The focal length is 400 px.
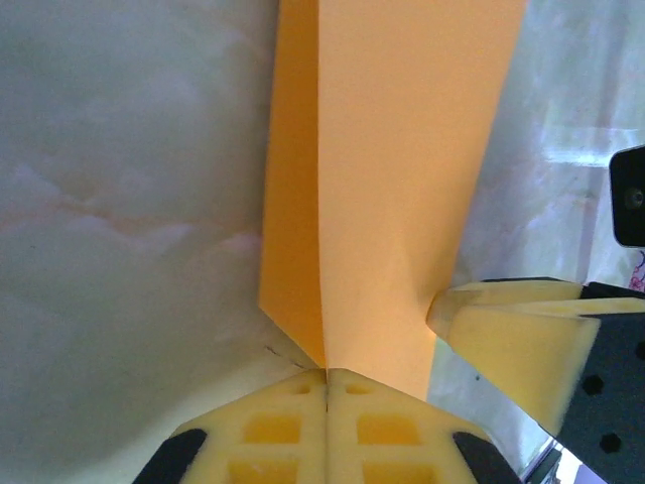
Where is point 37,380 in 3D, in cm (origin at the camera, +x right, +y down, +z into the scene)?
(-5.1, 2.5, 7.0)

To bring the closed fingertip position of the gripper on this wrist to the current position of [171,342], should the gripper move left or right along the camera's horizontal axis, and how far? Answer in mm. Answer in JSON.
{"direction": "left", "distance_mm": 34}

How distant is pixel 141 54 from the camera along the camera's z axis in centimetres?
6.8

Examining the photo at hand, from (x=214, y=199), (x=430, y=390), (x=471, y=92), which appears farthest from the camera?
(x=430, y=390)

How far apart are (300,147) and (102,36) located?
44mm

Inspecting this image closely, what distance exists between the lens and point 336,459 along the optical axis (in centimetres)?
5.7

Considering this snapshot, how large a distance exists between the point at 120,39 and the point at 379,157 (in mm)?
71

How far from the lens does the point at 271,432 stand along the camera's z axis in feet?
0.23

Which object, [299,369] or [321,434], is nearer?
[321,434]

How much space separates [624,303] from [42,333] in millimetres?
163

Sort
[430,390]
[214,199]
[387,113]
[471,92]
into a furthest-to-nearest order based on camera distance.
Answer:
[430,390] → [471,92] → [387,113] → [214,199]

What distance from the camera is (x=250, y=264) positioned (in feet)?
0.31

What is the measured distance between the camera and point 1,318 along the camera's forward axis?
0.06m

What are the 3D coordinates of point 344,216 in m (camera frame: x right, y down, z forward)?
(0.006, -0.007, 0.111)

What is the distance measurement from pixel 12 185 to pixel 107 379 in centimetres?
4.1

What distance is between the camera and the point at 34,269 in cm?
6.5

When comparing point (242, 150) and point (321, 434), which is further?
point (242, 150)

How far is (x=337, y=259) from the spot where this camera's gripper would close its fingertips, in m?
0.03

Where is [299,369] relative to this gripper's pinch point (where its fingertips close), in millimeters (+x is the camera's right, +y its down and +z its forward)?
(-8, 8, 22)

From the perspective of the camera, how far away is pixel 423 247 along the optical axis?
0.14 meters

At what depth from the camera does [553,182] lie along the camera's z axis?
221mm

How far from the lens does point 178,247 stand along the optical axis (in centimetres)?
8.2

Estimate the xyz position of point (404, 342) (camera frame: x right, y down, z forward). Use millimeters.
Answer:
(31, 39, 152)

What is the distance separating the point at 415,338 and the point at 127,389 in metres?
0.11

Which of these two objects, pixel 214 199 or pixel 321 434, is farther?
pixel 214 199

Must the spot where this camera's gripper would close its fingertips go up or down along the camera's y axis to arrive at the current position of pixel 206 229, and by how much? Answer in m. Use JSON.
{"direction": "up", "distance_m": 0.032}

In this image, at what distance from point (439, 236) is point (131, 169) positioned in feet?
0.37
